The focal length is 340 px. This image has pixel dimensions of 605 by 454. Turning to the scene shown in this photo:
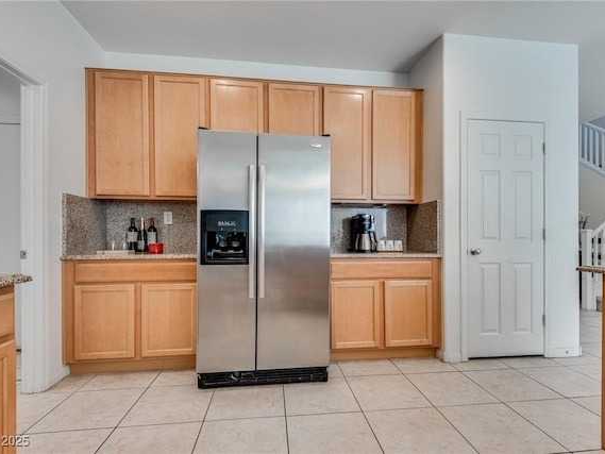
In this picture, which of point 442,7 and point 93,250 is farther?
point 93,250

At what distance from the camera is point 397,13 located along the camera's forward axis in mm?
2531

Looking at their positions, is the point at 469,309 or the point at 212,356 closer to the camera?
the point at 212,356

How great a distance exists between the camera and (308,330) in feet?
8.07

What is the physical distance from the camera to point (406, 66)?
3.38 meters

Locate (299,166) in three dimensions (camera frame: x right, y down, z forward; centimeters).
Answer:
(-2, -43, 246)

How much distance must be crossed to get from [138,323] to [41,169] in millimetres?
1249

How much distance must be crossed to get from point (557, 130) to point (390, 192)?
1505 mm

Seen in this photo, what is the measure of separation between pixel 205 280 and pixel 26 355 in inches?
48.7

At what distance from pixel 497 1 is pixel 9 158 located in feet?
13.4

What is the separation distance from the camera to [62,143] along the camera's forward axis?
8.22 ft

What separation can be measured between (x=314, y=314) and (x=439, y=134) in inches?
71.3

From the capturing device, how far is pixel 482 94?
9.44 feet

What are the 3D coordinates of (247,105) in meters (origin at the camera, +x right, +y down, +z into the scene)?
(-0.48, -1.05, 3.01)

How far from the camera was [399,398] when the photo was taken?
2182 millimetres

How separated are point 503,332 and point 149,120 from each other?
3459 mm

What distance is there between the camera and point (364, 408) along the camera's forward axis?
2.06 meters

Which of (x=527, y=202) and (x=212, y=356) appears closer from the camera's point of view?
(x=212, y=356)

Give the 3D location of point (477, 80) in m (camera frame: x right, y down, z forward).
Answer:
(1.48, -1.23, 2.87)

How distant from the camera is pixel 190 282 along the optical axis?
2.67m

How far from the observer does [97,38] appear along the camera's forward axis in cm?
294
